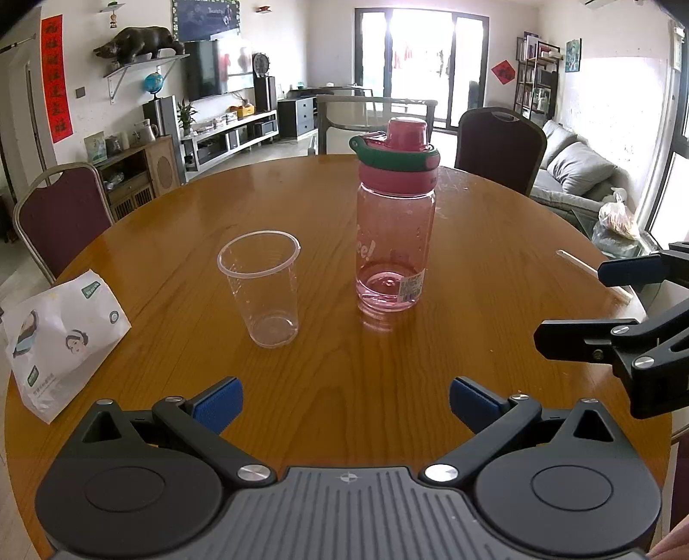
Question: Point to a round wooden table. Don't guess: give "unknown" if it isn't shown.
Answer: (495, 241)

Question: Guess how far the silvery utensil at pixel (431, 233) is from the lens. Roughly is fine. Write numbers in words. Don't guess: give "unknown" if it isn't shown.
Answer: unknown

